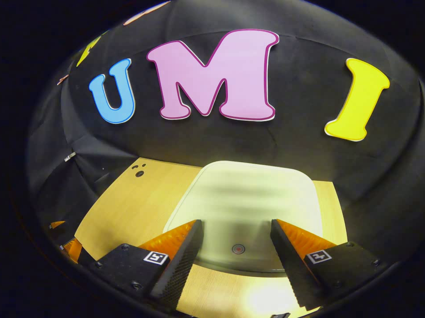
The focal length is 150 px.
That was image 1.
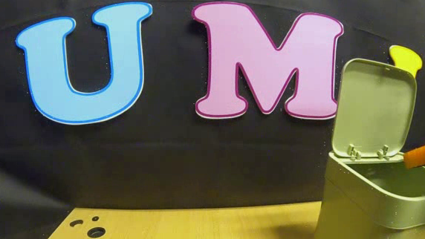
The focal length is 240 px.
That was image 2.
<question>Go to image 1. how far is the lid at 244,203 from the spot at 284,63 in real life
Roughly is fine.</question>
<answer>Close to 32 centimeters.</answer>
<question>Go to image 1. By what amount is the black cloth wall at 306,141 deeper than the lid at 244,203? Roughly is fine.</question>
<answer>Approximately 15 centimeters.</answer>
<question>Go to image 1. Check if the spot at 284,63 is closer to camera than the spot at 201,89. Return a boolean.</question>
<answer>true</answer>
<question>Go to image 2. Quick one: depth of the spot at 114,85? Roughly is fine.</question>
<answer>The depth is 49 centimeters.</answer>
